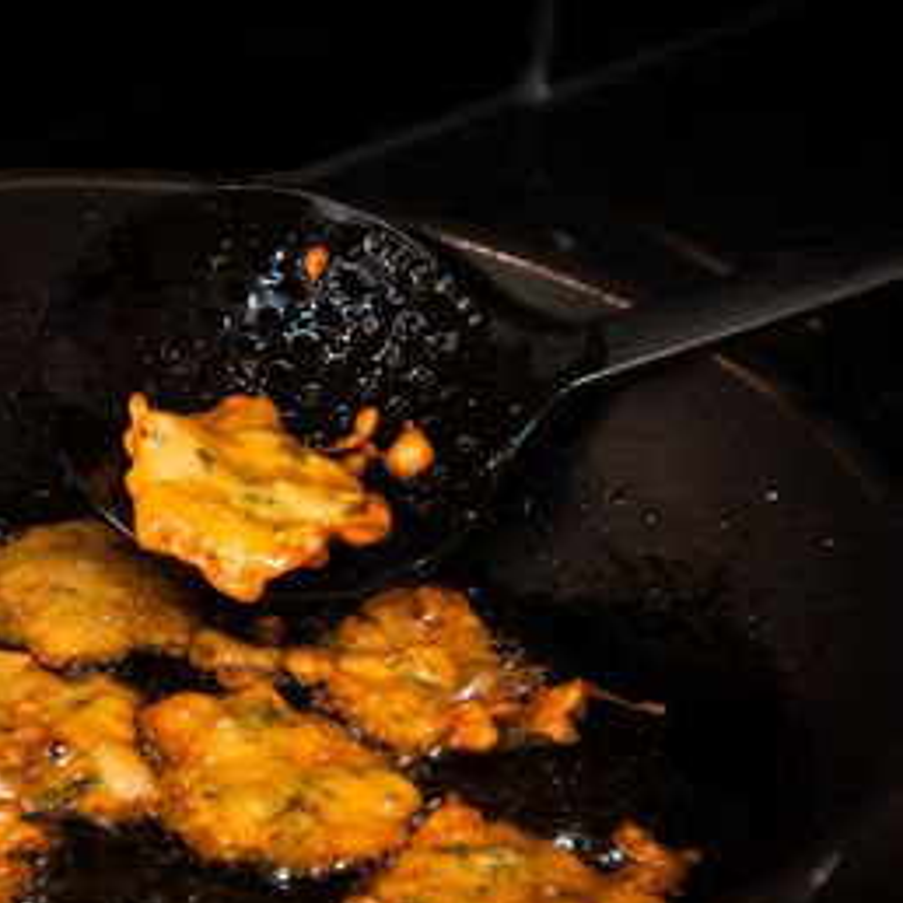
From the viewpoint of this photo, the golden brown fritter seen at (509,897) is 483 millimeters away.
